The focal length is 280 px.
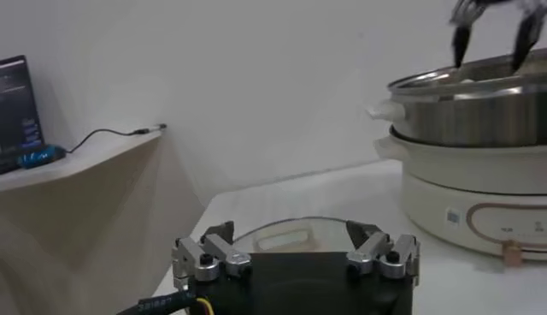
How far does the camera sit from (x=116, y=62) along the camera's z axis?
0.752 meters

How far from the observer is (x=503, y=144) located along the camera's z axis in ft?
0.967

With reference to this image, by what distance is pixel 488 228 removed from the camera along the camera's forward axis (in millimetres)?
331

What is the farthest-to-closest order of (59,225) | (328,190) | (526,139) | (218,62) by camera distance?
(59,225), (218,62), (328,190), (526,139)

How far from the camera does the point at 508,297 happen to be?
291 mm

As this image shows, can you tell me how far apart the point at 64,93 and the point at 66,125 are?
90 mm

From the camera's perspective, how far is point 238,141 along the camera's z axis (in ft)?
2.578

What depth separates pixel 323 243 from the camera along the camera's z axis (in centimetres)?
45.8

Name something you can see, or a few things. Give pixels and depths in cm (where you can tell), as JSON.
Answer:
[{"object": "glass lid", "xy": [282, 233]}, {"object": "steamer", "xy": [479, 106], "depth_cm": 29.8}]

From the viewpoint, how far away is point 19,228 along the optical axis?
913 millimetres

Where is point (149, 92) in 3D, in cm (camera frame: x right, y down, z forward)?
(-34.0, -19.1, 76.7)

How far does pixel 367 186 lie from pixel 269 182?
0.281 metres

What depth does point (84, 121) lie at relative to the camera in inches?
31.65

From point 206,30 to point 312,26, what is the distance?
10.51 inches

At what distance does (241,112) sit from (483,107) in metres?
0.565

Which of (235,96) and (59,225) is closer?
(235,96)

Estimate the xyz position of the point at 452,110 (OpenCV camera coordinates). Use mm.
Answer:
(204, -58, 319)
